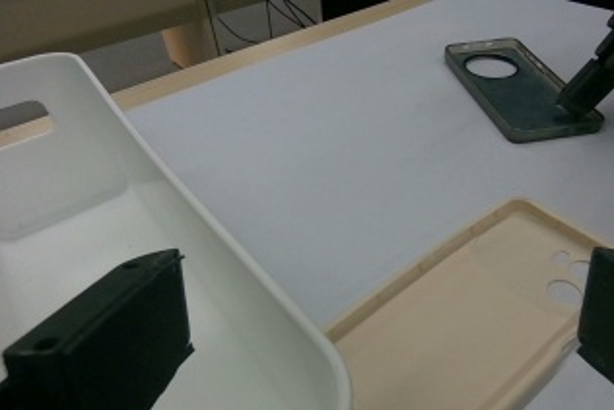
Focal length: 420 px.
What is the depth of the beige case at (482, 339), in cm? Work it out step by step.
Real size ~ 8.8 cm
Edge pixels: (424, 259), (526, 399)
Size in pixels = sqrt((526 - 424)**2 + (399 - 259)**2) = 173 px
Distance from the camera = focal length * real size / size in pixels = 420 * 8.8 / 173 = 21.4 cm
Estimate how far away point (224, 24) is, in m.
2.274
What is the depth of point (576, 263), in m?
0.241
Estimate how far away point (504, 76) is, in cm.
40.3
